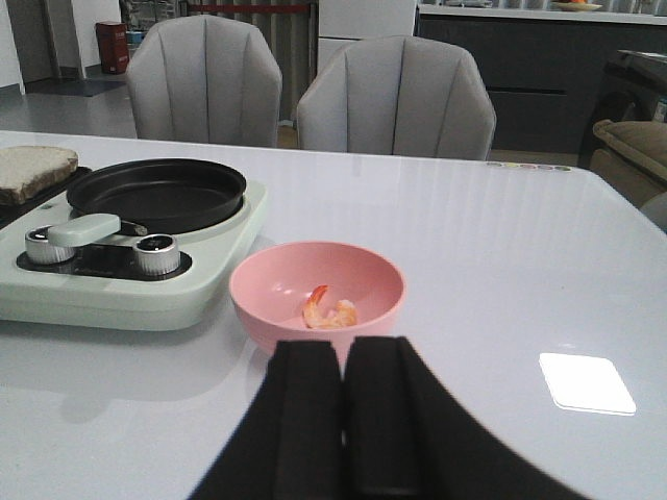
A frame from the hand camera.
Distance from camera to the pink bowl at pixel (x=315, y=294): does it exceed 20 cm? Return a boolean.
true
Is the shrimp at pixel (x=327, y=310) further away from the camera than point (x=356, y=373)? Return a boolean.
true
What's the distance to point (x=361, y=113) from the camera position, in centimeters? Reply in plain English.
From the lens, point (x=361, y=113) is about 131.4 cm away.
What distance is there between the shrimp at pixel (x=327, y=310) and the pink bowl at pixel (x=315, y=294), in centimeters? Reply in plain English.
The distance from the shrimp at pixel (x=327, y=310) to the pink bowl at pixel (x=315, y=294) is 1.8 cm.
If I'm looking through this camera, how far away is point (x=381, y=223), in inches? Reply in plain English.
The camera is separated from point (x=381, y=223) by 24.9 in.
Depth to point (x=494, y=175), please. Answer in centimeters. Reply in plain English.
In camera coordinates, point (x=494, y=175) has a depth of 81.3 cm.
